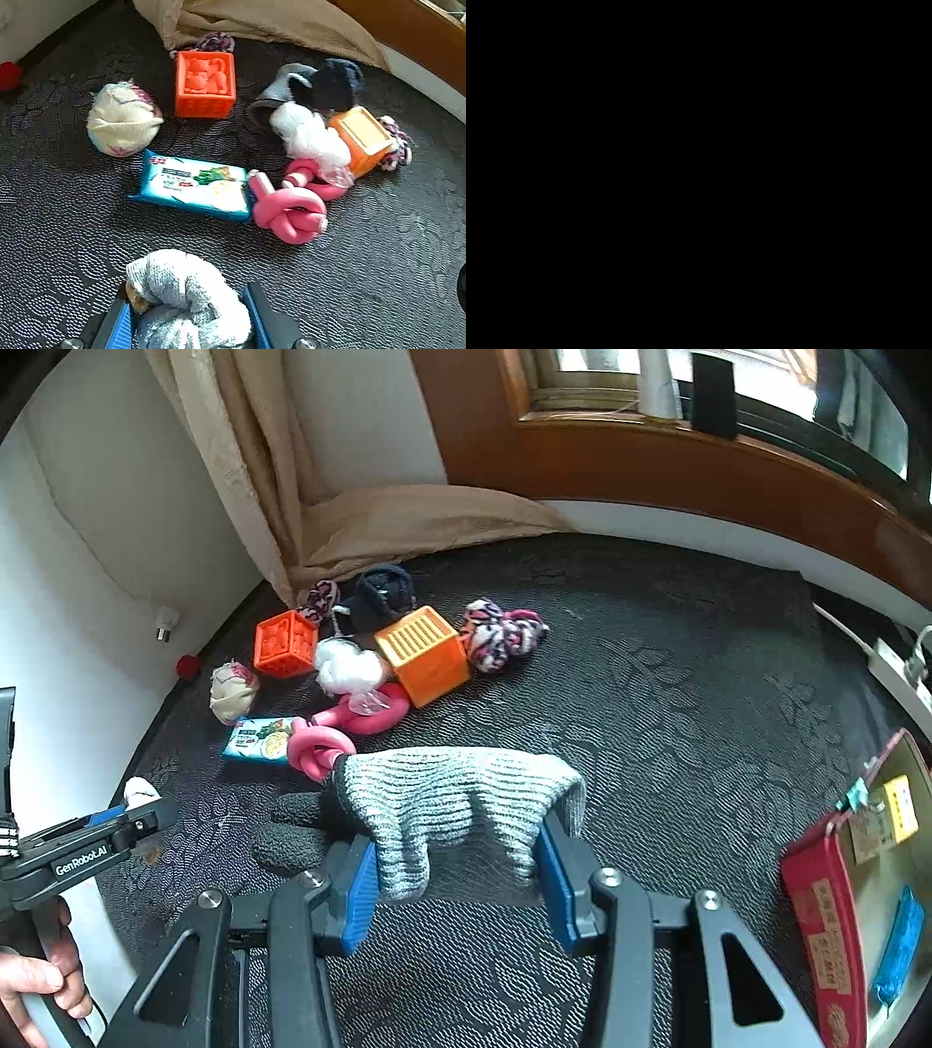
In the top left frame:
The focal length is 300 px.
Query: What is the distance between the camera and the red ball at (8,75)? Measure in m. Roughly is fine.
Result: 0.30
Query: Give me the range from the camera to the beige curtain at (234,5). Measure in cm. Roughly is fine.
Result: 33
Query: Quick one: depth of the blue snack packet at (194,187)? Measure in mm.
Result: 233
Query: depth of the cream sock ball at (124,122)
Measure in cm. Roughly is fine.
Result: 24
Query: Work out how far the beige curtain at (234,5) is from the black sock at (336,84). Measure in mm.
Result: 211
